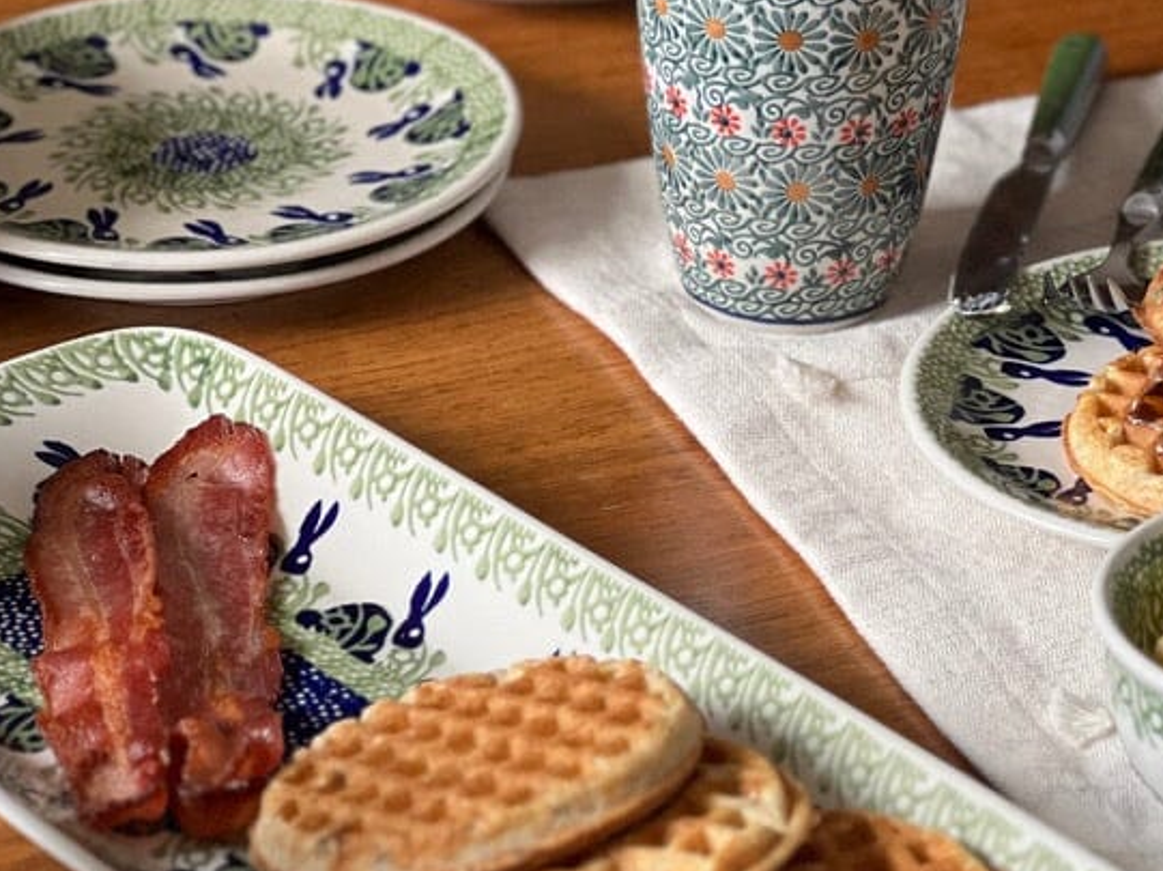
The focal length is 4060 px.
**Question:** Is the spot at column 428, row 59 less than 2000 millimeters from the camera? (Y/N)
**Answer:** Y

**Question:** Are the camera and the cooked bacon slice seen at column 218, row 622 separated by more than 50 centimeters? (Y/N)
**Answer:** Y

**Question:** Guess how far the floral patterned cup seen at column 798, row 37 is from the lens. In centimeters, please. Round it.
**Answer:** About 105 centimeters

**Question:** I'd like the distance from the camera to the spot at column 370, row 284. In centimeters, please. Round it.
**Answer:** About 113 centimeters

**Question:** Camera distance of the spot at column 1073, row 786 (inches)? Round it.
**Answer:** About 36 inches

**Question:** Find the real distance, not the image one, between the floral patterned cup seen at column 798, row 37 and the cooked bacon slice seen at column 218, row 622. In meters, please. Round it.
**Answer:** About 0.22 meters

